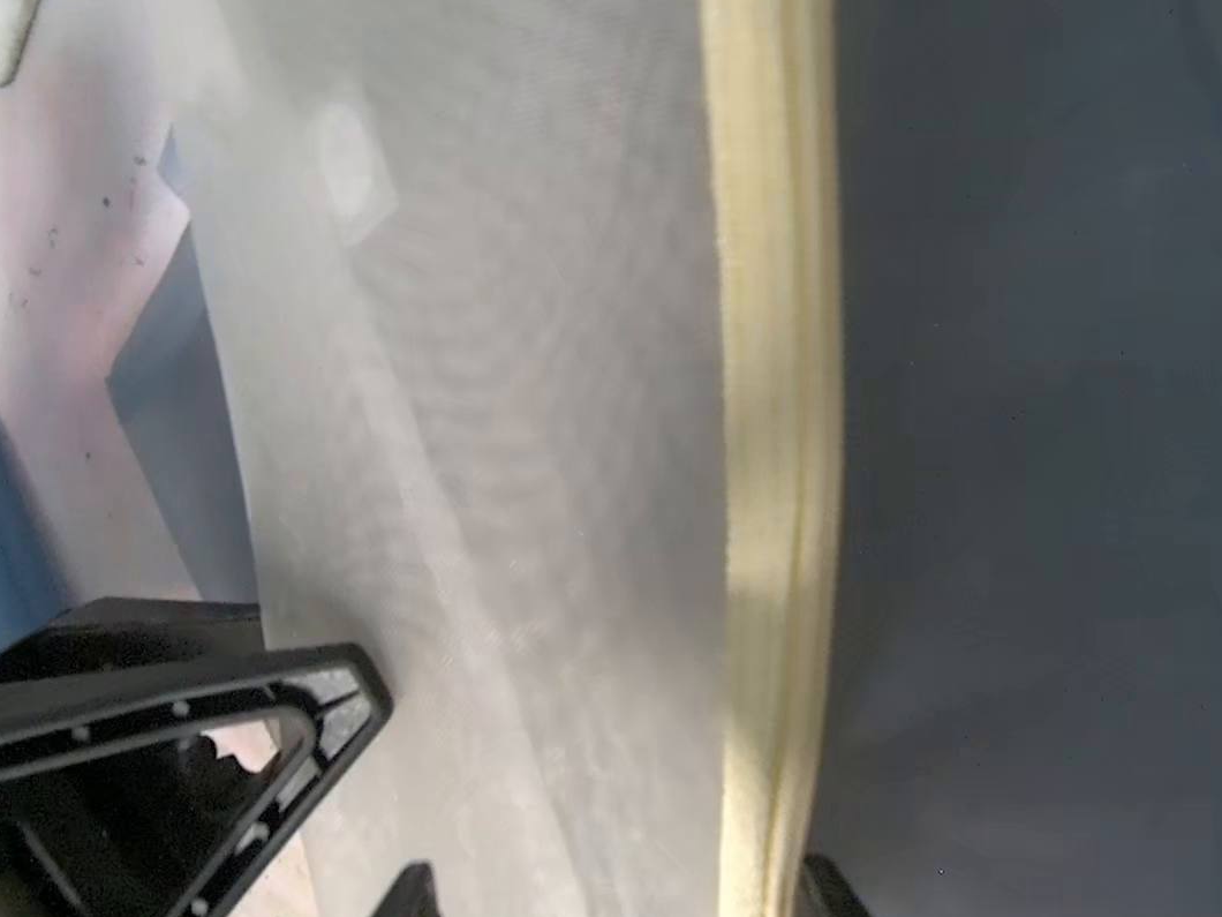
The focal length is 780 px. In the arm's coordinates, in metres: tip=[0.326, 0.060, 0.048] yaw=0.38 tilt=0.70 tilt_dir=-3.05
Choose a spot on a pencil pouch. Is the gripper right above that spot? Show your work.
Pencil pouch: at (495, 273)
Spot straight below the gripper: (711, 767)
Error right in the image ≈ -0.035 m
Error up in the image ≈ 0.066 m
Image right, in the arm's axes = (cos(yaw), sin(yaw)) = (cos(0.38), sin(0.38)) = (0.929, 0.371)
Image up, in the arm's axes = (-sin(yaw), cos(yaw)) = (-0.371, 0.929)
Move = error right * image right + error up * image up = -0.035 * (0.929, 0.371) + 0.066 * (-0.371, 0.929) = (-0.057, 0.048) m
Target = tip + move = (0.326, 0.060) + (-0.057, 0.048) = (0.269, 0.108) m
Distance to move = sqrt((-0.057)^2 + 0.048^2) = 0.075 m
Lined up (within 0.02 m)? 0.075 >= 0.02, so no
